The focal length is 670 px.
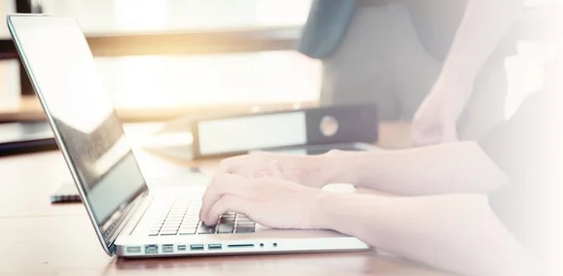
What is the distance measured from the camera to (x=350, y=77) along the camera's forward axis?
2.41 m

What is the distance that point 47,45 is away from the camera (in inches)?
31.5

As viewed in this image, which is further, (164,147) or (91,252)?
(164,147)

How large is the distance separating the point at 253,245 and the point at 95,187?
19 cm

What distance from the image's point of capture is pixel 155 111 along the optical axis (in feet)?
8.88

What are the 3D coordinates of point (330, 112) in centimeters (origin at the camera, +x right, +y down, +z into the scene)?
(11, -6, 150)

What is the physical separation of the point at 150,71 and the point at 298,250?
243cm

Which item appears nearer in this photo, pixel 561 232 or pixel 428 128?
pixel 561 232

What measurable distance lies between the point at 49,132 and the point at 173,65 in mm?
1453

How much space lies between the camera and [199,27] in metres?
2.98

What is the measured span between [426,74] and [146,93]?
1.35 metres

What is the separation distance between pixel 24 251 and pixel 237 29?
2.26 metres

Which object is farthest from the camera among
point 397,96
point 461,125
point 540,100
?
point 397,96

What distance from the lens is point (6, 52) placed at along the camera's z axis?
2626mm

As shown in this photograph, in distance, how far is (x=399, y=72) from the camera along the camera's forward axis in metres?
2.38

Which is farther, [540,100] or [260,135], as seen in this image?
[260,135]

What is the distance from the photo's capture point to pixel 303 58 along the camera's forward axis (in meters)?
2.94

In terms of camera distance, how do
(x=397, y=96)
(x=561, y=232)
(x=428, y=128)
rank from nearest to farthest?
1. (x=561, y=232)
2. (x=428, y=128)
3. (x=397, y=96)

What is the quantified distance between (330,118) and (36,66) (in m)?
0.87

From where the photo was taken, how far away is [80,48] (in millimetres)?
973

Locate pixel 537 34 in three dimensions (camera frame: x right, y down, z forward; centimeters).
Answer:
(75, -30, 197)

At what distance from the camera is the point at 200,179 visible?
3.86 ft

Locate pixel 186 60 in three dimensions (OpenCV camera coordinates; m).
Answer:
(-0.43, -0.35, 3.04)
